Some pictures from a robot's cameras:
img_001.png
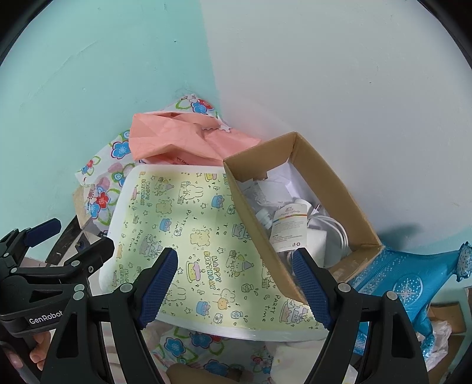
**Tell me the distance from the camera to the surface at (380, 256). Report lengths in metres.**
0.287

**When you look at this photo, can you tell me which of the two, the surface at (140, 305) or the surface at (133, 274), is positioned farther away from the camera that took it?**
surface at (133, 274)

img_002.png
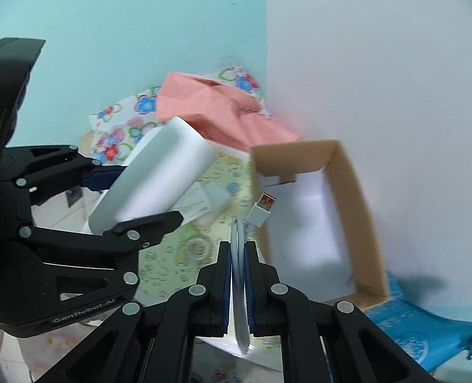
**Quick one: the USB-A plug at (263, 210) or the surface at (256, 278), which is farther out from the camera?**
USB-A plug at (263, 210)

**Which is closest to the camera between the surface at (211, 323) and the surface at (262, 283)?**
surface at (211, 323)

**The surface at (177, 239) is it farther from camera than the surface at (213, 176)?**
No.

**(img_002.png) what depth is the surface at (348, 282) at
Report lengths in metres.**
0.356

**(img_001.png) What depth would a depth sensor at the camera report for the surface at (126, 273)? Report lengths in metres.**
0.258

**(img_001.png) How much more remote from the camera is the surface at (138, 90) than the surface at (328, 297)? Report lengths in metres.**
0.418

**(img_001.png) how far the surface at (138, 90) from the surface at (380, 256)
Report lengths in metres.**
0.852

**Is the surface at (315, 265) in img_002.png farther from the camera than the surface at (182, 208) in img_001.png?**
Yes.

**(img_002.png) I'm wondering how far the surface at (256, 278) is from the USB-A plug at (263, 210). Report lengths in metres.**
0.059

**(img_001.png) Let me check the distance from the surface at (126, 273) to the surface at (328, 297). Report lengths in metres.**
0.315

